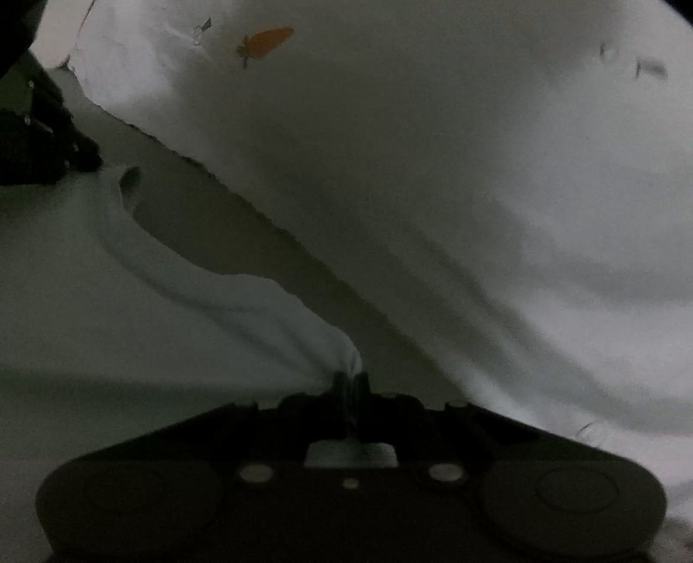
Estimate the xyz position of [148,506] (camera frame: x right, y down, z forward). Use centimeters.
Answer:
(-3.5, 3.6, 3.8)

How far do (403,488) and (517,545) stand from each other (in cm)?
2.3

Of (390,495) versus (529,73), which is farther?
(529,73)

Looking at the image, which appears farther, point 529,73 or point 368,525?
point 529,73

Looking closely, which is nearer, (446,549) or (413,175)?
(446,549)

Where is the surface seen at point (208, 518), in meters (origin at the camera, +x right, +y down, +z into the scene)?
(-0.023, 0.036, 0.039)

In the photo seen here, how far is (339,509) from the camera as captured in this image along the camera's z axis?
0.045 meters

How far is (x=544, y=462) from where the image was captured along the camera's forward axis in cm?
5.1

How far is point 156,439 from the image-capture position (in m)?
0.062

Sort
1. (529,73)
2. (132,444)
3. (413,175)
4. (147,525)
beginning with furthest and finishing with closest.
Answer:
1. (413,175)
2. (529,73)
3. (132,444)
4. (147,525)

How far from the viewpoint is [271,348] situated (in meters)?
0.163

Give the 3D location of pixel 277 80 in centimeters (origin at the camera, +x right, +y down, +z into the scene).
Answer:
(-7.2, -20.9, 25.1)

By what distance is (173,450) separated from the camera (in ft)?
0.192

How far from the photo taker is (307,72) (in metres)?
0.234

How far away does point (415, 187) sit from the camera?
23.4 cm

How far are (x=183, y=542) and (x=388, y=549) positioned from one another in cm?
3.1

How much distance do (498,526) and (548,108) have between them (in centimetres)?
23.4

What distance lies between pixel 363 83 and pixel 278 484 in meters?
0.266

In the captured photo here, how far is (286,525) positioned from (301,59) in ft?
1.042

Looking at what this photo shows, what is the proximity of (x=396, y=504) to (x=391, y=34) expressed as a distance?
27.9 centimetres

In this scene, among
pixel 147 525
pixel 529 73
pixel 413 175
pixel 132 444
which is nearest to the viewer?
pixel 147 525

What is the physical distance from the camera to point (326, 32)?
20.9cm

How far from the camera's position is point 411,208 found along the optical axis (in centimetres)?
24.2
